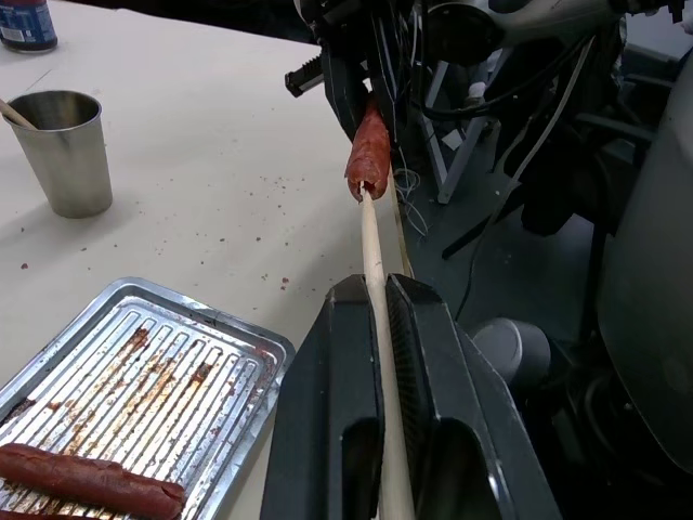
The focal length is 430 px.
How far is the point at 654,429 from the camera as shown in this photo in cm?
28.7

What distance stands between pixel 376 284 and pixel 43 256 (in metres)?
0.323

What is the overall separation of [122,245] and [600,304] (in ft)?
1.296

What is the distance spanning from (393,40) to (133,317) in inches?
9.40

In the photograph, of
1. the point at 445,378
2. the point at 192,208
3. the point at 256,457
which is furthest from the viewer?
the point at 192,208

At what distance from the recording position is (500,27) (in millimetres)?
312

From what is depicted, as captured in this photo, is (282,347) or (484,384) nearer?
(484,384)

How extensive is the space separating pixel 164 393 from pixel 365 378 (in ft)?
0.756

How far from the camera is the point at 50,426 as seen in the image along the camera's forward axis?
0.755 ft

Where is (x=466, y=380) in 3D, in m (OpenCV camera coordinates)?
(0.018, 0.018, 0.064)

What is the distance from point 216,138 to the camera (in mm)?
472

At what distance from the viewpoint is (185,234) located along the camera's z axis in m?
0.361

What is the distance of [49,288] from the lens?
297mm

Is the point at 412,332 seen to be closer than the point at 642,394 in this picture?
Yes

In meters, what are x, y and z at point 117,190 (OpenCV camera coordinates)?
(-0.211, -0.067, 0.387)

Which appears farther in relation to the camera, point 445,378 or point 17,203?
point 17,203

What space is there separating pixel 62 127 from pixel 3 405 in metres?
0.225

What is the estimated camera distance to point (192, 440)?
0.238 meters

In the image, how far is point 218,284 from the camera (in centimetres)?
32.6

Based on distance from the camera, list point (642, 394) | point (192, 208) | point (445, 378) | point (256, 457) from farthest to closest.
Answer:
point (192, 208) → point (642, 394) → point (256, 457) → point (445, 378)

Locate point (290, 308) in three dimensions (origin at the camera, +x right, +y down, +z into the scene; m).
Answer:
(-0.043, 0.034, 0.323)

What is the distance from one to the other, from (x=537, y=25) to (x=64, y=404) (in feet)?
1.320

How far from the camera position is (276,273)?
0.346 metres
